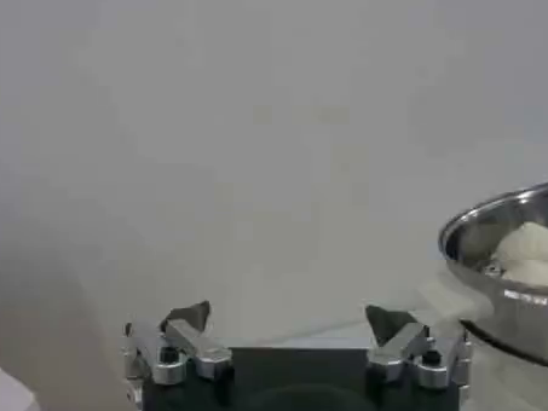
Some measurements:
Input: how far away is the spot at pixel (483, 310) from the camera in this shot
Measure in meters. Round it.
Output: Looks like 0.36 m.
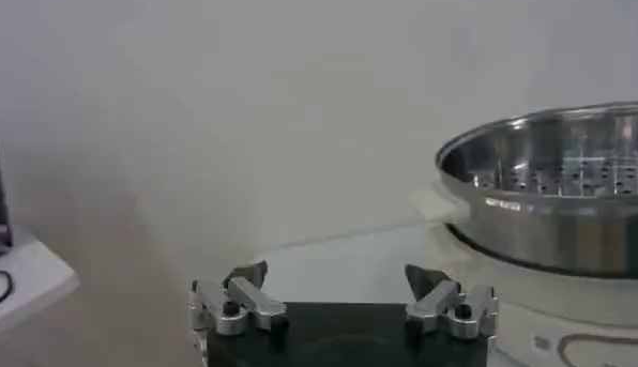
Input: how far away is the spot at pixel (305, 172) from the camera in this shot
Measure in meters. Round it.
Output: Looks like 0.73 m.
